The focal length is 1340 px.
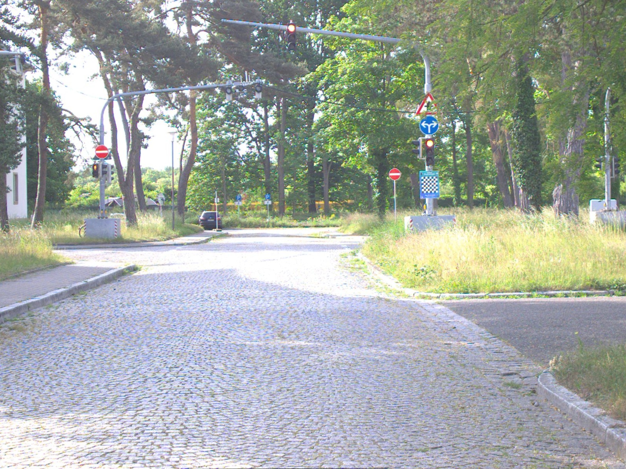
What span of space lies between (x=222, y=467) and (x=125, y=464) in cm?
60

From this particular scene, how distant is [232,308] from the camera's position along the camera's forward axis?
19694mm

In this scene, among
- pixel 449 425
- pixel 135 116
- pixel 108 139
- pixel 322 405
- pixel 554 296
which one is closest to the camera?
pixel 449 425

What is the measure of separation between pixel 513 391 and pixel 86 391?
3638mm

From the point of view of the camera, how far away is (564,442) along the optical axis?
8.98 metres

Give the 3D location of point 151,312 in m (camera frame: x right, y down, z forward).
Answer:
(-2.35, 1.13, 19.44)

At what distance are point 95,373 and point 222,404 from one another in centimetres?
243

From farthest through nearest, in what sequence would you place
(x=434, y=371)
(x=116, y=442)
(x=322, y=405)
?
1. (x=434, y=371)
2. (x=322, y=405)
3. (x=116, y=442)

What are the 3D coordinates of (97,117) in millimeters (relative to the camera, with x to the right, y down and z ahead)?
(-10001, -5398, 62084)

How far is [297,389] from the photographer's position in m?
11.2

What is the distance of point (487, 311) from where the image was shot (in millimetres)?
19331

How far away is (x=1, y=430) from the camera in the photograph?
366 inches

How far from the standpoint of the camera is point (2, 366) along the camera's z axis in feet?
44.0

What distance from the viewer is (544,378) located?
1208 centimetres

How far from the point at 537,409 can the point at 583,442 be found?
145 cm

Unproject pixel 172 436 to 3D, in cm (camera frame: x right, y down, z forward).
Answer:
(-93, 133, 890)

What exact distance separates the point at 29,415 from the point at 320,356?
4198 millimetres

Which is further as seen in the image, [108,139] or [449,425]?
[108,139]

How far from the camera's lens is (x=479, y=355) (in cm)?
1434

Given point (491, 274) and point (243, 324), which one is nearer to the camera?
point (243, 324)

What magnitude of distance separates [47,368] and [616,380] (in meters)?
5.54

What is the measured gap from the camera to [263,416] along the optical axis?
9.72m

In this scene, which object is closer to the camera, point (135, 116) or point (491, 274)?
point (491, 274)
